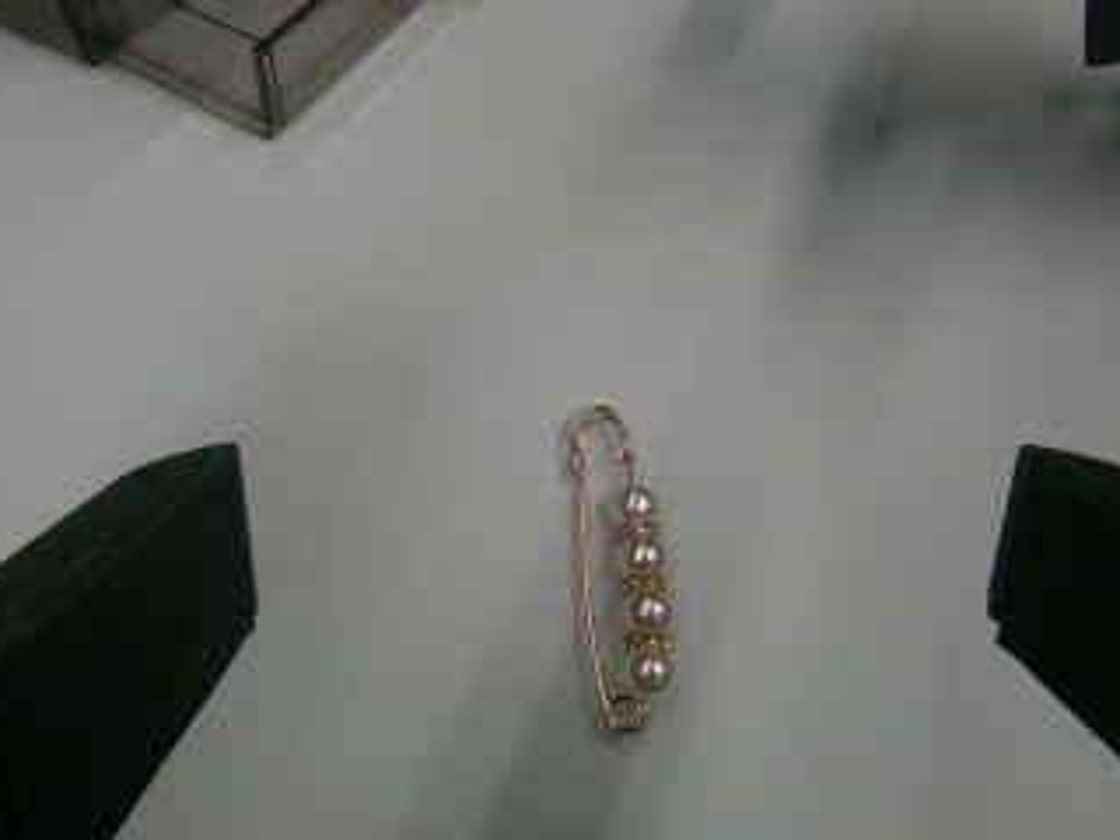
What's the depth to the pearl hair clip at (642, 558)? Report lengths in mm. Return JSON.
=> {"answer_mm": 174}
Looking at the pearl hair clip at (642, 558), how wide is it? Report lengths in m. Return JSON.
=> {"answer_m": 0.020}
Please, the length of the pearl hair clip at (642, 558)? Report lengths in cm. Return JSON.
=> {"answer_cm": 7.8}
